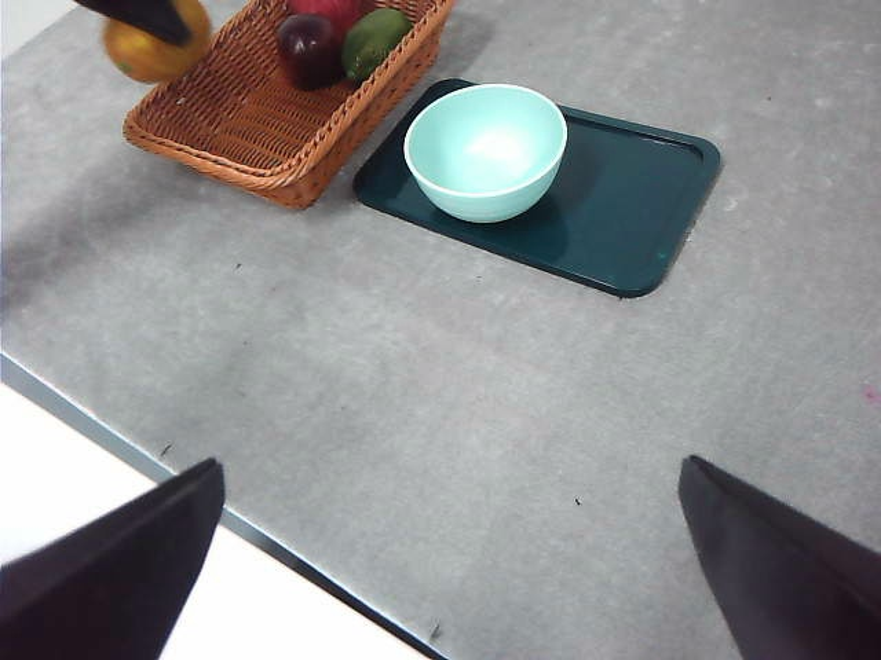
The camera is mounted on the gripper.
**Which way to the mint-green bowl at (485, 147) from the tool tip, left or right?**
Right

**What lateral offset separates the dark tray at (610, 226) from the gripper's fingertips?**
Right 11.9 cm

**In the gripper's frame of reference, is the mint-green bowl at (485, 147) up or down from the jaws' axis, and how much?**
Up 2.6 cm

